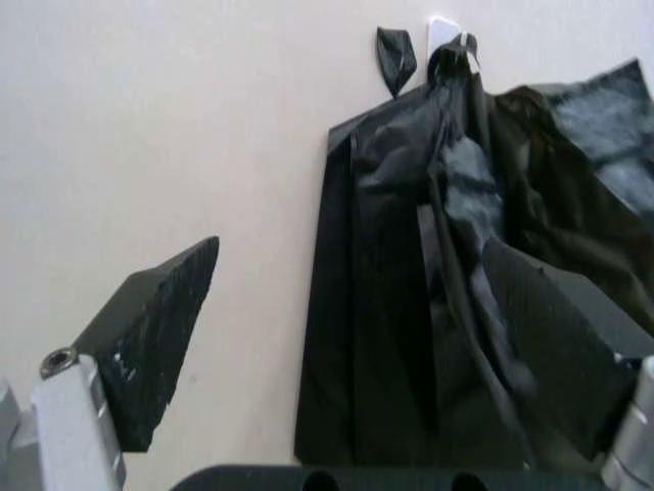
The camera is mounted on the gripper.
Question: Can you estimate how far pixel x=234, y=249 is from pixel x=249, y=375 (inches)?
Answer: 4.3 inches

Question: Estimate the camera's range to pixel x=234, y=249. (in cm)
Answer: 36.1 centimeters

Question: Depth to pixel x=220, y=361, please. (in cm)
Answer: 36.1 centimeters

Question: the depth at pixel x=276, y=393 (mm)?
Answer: 385 millimeters

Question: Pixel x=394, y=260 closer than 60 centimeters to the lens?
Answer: yes

